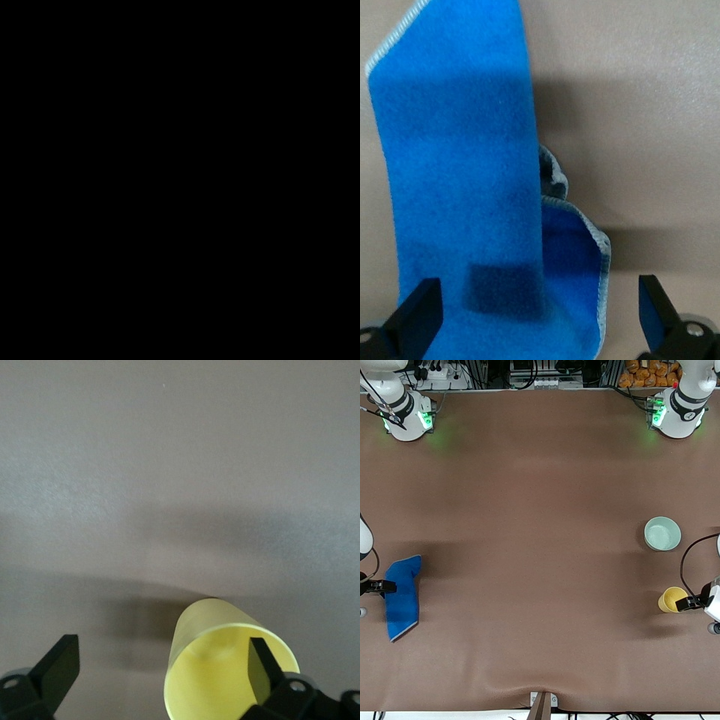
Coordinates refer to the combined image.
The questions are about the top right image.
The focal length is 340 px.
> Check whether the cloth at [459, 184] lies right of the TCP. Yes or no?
No.
